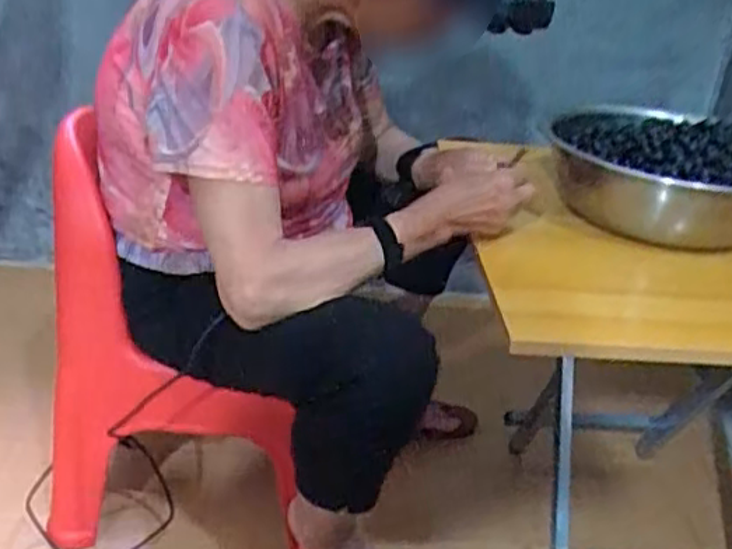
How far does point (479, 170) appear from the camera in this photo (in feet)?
3.031

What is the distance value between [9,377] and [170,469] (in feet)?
1.153

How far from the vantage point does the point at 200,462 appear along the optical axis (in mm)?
1296

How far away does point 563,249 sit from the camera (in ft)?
3.242

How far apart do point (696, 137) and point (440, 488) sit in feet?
2.309

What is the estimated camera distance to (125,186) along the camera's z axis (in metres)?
0.906

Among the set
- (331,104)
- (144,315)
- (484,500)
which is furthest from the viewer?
(484,500)

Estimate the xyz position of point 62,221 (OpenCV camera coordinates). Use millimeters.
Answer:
(-356, -62, 931)

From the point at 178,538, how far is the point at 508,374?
2.538ft

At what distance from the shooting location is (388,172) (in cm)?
124.9

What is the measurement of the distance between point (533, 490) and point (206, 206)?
79.8 centimetres

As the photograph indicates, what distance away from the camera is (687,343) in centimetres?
74.4

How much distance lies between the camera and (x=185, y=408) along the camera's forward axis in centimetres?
100.1

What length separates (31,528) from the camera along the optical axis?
110.2cm

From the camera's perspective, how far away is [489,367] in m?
1.646

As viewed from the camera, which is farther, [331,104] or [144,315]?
[331,104]

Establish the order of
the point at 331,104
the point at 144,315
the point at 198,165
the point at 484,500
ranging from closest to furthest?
the point at 198,165 → the point at 144,315 → the point at 331,104 → the point at 484,500

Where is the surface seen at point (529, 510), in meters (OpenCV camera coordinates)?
(0.258, 0.371, 1.250)

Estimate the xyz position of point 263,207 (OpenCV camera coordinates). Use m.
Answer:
(-0.107, -0.070, 0.835)

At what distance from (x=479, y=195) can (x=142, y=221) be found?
15.13 inches

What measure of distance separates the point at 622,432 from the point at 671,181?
2.033 ft

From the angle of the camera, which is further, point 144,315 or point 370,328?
point 144,315
